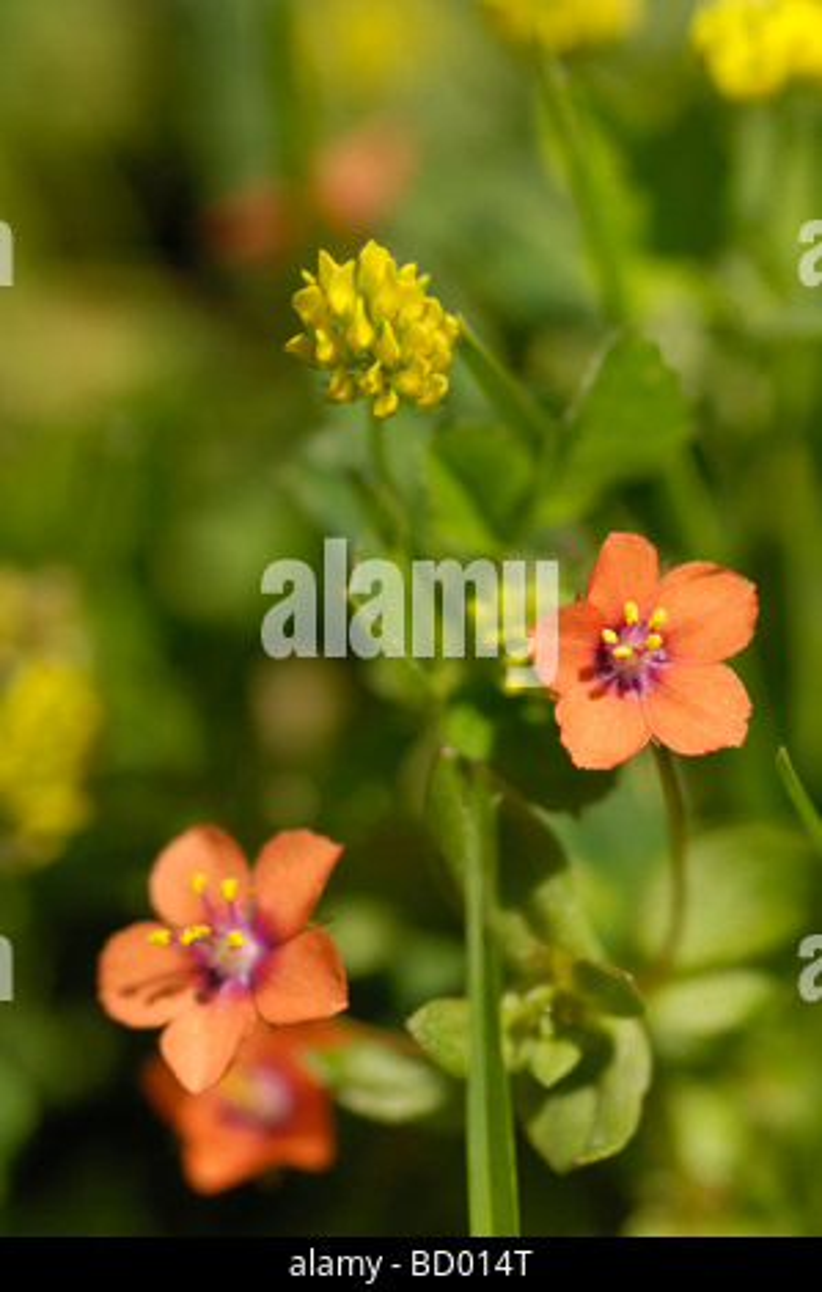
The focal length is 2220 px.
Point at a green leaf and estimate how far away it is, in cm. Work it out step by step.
Position in the image: (485, 993)
Edge pixels: (452, 751), (501, 1235)
Apparent size = sqrt((501 - 452)^2 + (1235 - 751)^2) = 486 px
Real size ≈ 2.1 cm
Depth = focal length * real size / apparent size = 2220 * 2.1 / 486 = 9.6 cm
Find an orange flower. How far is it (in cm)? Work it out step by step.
Position in the image: (226, 949)
Edge pixels: (160, 1048), (320, 837)
Apparent size = sqrt((320 - 160)^2 + (1048 - 837)^2) = 265 px
Real size ≈ 1.2 cm
Depth = focal length * real size / apparent size = 2220 * 1.2 / 265 = 10.1 cm
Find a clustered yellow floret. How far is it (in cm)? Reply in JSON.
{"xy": [375, 331], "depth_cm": 9.4}
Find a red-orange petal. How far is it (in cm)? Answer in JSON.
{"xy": [292, 878], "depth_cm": 9.9}
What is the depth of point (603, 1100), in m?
0.101
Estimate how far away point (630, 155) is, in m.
0.133
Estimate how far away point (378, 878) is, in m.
0.125
